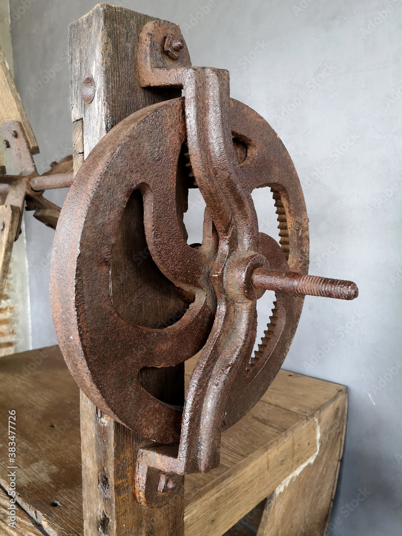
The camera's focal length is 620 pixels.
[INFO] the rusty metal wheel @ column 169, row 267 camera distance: 52.2 cm
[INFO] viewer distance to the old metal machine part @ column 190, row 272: 53.9 cm
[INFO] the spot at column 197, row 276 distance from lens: 54.7 cm
